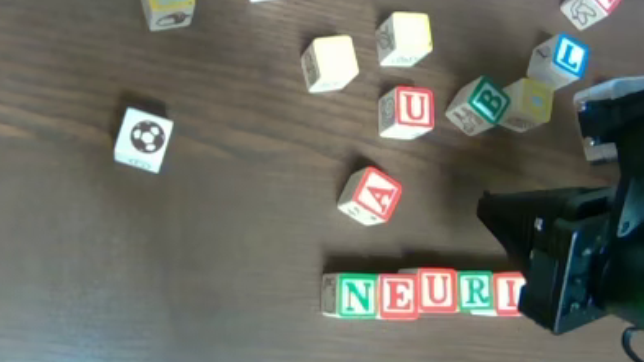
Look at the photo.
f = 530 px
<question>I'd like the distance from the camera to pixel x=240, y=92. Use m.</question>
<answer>0.390 meters</answer>
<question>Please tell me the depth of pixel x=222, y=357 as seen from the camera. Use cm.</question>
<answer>34.9 centimeters</answer>
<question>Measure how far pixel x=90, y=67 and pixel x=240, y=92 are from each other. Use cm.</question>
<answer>10.6 centimeters</answer>
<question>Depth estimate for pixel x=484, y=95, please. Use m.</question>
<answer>0.427 meters</answer>
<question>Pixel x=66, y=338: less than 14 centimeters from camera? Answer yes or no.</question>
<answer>no</answer>
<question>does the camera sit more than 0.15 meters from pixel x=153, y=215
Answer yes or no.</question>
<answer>yes</answer>
